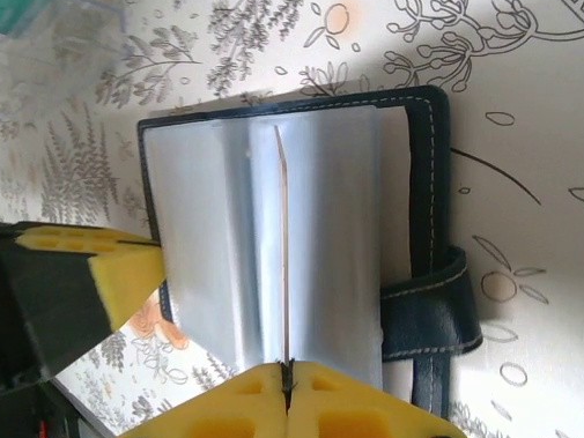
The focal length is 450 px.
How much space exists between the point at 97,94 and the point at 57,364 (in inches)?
6.16

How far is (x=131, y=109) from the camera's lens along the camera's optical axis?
0.237 meters

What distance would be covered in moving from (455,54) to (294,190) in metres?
0.053

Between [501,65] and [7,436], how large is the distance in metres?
0.505

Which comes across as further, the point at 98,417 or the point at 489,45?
the point at 98,417

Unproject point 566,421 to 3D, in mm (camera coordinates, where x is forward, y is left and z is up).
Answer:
(108, -65, -48)

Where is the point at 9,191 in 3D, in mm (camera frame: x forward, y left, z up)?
(442, 283, 28)

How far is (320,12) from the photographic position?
14.0cm

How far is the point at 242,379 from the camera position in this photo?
82mm

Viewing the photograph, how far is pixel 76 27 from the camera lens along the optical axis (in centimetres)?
27.0

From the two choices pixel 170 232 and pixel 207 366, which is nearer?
pixel 170 232

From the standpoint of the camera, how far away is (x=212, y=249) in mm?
177

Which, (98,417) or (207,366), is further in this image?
(98,417)

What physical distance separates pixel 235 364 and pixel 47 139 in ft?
0.847

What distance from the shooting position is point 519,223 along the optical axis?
0.109 metres

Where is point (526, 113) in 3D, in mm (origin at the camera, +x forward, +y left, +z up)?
(104, -54, 24)

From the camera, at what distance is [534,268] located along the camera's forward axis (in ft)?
0.354

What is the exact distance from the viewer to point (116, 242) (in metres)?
0.209

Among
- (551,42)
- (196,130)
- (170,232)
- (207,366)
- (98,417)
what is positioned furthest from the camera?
(98,417)

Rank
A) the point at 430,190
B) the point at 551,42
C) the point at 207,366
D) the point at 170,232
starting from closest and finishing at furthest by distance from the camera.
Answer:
1. the point at 551,42
2. the point at 430,190
3. the point at 170,232
4. the point at 207,366

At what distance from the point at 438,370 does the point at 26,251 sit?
0.514 ft

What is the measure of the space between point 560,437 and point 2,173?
0.511 m

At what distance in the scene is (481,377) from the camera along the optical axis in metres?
0.121
